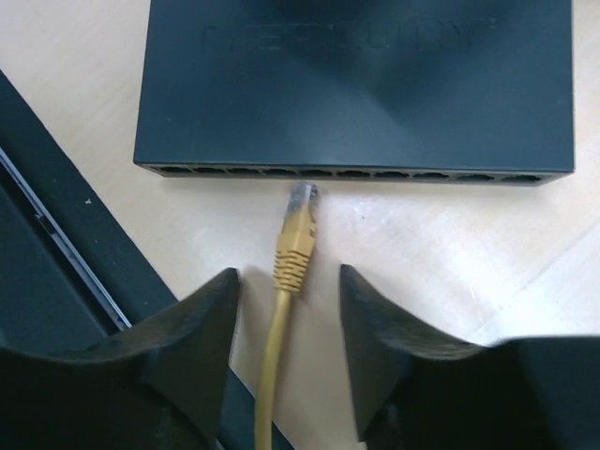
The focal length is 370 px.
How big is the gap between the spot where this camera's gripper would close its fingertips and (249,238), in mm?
25

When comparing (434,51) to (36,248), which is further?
(36,248)

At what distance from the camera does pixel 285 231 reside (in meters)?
0.15

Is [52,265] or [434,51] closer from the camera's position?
[434,51]

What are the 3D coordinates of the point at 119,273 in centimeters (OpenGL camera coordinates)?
(-8.2, -2.0, -16.5)

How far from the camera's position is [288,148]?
137mm

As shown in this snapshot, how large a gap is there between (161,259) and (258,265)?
0.04 m

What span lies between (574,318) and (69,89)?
244 mm

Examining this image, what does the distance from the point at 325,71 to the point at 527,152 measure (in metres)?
0.08

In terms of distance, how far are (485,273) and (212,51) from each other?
0.455ft

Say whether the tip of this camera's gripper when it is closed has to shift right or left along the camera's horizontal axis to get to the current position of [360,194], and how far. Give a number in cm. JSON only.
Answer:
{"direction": "right", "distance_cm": 3.0}

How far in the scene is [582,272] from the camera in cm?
14.1

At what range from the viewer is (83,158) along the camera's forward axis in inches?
6.87

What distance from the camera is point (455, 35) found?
0.13 metres

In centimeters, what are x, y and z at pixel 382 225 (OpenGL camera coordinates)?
(3.3, 0.1, -15.3)

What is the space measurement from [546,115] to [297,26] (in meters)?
0.10

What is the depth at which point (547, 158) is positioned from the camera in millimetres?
125

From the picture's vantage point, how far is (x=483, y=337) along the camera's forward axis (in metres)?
0.14

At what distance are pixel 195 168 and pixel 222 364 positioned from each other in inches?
3.05

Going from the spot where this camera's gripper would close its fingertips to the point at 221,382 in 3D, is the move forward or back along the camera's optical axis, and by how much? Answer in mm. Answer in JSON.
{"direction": "back", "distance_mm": 33}

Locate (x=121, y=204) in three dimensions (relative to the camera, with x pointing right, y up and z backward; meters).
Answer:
(-0.083, 0.010, -0.169)

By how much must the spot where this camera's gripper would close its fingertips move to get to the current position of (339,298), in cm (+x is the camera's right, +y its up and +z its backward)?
(2.1, -1.0, -0.3)

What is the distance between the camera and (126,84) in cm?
17.6

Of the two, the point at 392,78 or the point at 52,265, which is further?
the point at 52,265

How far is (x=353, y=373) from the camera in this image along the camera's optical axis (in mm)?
113
